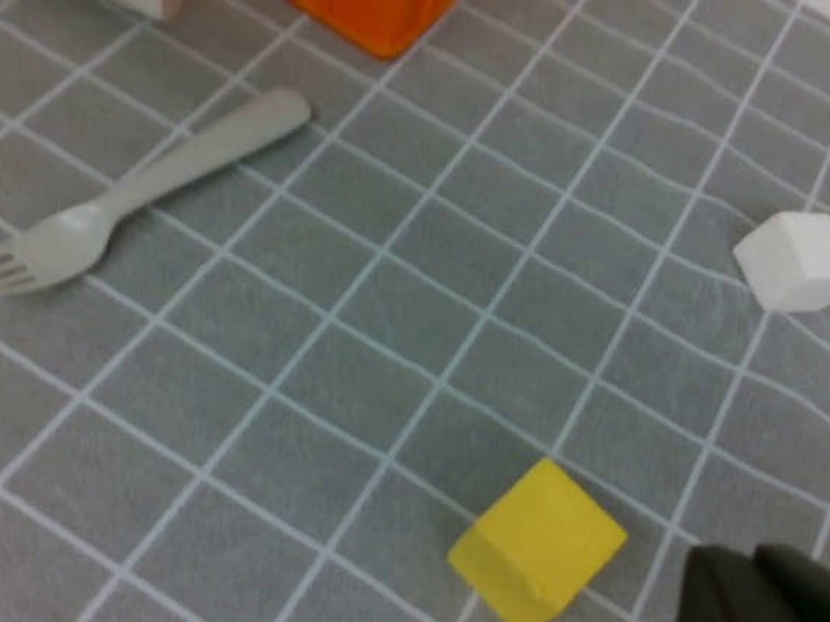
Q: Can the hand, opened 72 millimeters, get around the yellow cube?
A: yes
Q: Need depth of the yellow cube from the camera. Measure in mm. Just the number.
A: 253
